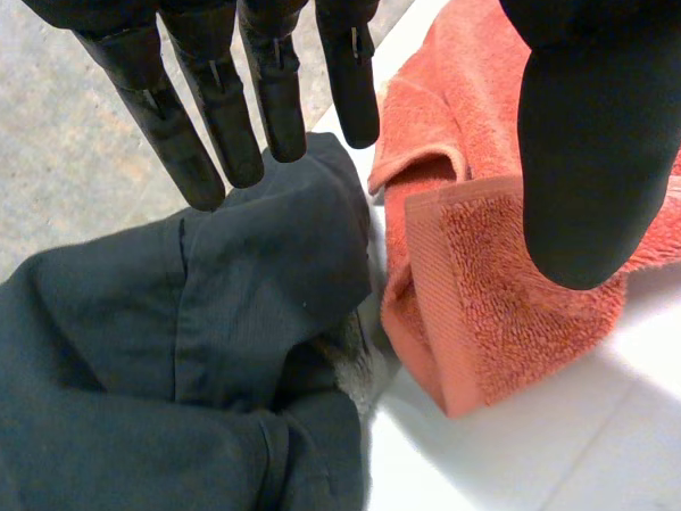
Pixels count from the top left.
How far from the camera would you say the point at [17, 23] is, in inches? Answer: 19.1 inches.
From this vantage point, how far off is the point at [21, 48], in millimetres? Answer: 493 millimetres.
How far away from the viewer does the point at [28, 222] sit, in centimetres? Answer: 54.0 centimetres.
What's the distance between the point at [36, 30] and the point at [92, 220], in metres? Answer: 0.217 metres.
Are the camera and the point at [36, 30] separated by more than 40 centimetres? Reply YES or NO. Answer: YES.
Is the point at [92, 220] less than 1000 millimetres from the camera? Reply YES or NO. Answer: YES.
